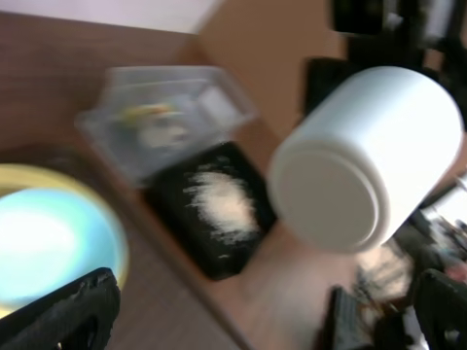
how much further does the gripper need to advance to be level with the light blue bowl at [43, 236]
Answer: 19.0 cm or so.
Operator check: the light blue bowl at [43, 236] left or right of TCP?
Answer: Left, no doubt.
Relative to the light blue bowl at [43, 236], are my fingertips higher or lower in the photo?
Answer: In the photo, the fingertips appear lower than the light blue bowl at [43, 236].
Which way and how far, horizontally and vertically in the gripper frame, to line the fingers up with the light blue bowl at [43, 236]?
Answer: It's 22.6 cm left and 12.6 cm down in the gripper's frame.
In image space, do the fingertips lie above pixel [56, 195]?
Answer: No.
